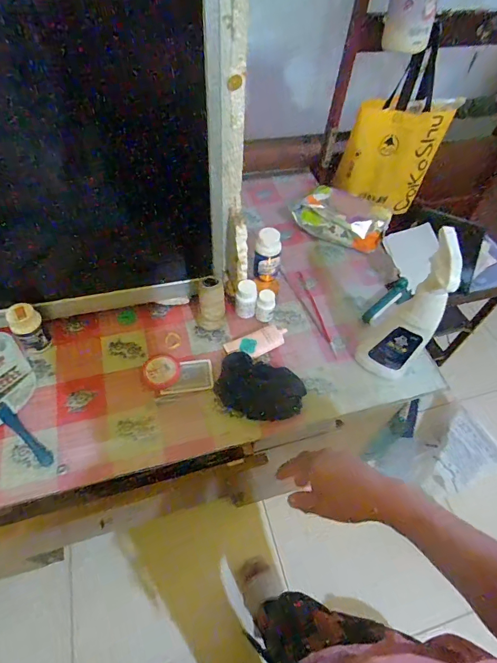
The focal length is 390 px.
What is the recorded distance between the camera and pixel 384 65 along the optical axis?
0.901m

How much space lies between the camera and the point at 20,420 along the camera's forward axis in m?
0.586

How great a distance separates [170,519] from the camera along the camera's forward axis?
4.176 feet

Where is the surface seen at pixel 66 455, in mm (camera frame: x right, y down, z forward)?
(-265, 181, 564)

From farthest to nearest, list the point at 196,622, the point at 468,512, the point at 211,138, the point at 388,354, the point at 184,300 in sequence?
the point at 468,512, the point at 196,622, the point at 184,300, the point at 388,354, the point at 211,138

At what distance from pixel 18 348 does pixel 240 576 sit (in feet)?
3.243

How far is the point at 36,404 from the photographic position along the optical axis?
0.601 m

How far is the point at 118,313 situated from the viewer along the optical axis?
0.718 metres

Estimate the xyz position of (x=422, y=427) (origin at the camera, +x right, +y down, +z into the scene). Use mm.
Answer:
(703, 387, 1567)

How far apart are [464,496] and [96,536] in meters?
1.238

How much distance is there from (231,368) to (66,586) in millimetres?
1008

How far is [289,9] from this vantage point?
2.777 ft

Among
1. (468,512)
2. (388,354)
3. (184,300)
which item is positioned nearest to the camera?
(388,354)

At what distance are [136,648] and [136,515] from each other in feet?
1.141

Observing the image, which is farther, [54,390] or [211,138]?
[54,390]

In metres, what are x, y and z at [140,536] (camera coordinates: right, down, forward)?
(-0.349, 0.657, 1.245)

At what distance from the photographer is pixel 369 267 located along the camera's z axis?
33.25 inches

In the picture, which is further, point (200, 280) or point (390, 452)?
point (390, 452)

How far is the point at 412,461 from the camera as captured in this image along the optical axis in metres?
1.343

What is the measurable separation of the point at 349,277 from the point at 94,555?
1.132 m

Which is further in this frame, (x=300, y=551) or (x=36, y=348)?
(x=300, y=551)

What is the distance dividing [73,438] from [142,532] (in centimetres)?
83.3

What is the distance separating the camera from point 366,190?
103.4cm
